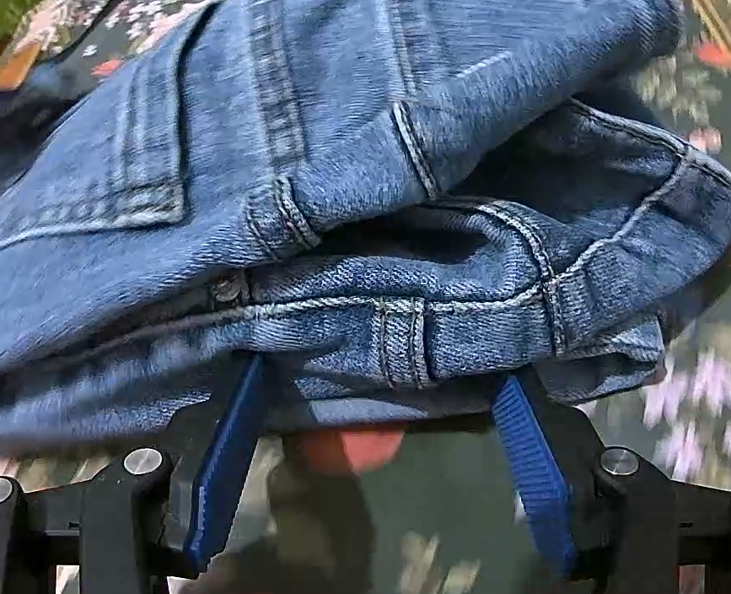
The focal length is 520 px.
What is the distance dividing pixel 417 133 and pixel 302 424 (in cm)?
7.6

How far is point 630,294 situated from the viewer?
10.9 centimetres

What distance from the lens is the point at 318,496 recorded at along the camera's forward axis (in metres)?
0.128

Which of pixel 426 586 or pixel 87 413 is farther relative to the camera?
pixel 87 413

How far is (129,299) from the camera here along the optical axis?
11.5cm

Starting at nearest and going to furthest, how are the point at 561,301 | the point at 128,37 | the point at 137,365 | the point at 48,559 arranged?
the point at 48,559 → the point at 561,301 → the point at 137,365 → the point at 128,37

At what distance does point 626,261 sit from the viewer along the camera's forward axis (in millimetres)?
108

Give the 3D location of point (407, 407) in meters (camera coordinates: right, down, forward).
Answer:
(0.010, 0.027, 0.123)

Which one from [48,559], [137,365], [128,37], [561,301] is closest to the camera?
[48,559]

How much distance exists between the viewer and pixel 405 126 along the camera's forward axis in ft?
0.308

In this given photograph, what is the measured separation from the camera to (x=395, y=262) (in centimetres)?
10.9

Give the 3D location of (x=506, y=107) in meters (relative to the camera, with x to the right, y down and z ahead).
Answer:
(0.027, -0.036, 0.092)

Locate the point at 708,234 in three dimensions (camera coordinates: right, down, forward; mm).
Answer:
(90, -14, 115)

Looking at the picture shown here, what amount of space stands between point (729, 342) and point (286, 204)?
0.126 metres

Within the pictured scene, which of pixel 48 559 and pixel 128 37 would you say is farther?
pixel 128 37

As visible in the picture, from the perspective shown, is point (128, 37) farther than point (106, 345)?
Yes

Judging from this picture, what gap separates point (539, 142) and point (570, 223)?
19 millimetres

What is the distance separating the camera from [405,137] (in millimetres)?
94

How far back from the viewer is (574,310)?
4.17 inches

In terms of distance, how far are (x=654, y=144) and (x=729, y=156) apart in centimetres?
7.6

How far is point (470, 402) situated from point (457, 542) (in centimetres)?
3.6

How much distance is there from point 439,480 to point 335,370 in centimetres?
4.0

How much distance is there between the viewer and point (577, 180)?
11.0cm
